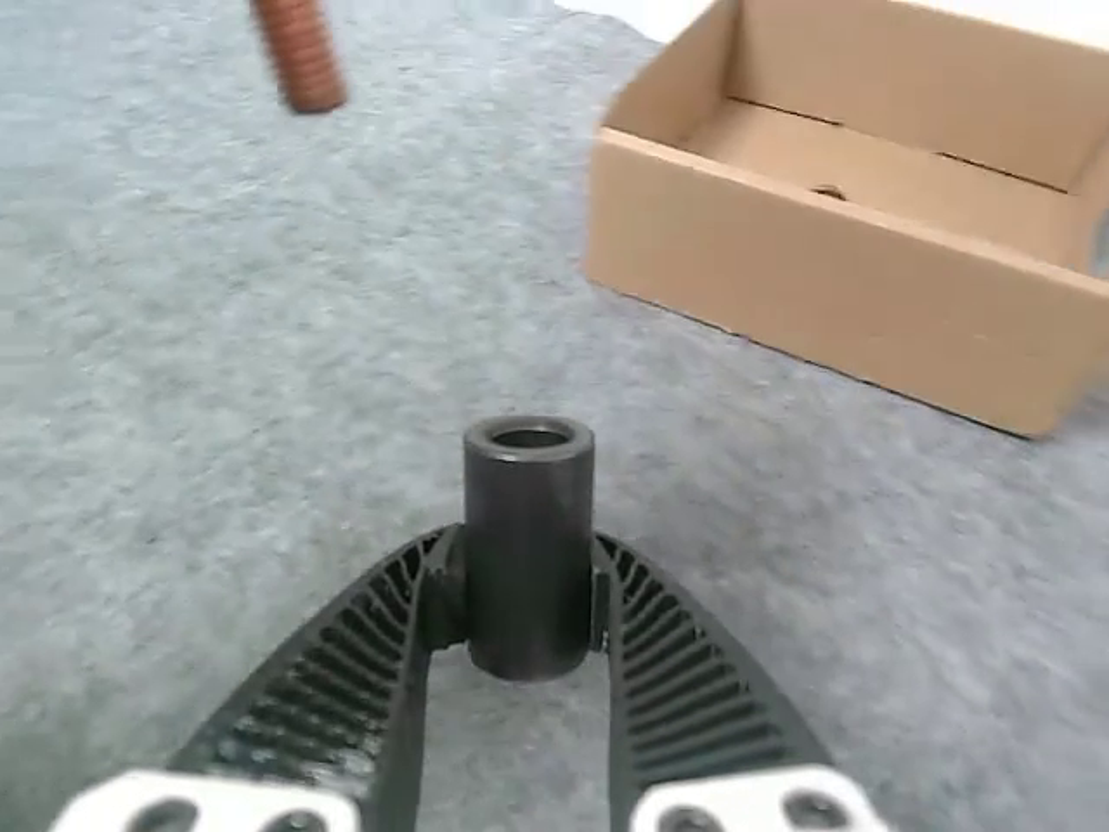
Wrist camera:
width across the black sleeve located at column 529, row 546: 0.8 inches
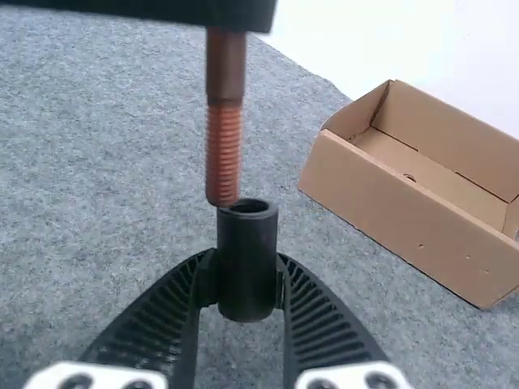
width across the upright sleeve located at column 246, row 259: 0.8 inches
